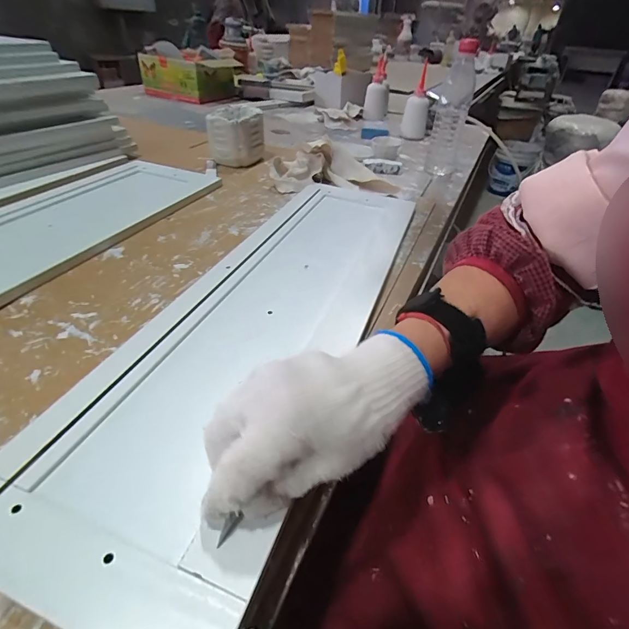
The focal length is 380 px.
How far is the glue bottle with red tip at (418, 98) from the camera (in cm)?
96.0
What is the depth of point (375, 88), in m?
1.11
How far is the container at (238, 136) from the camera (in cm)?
72.3
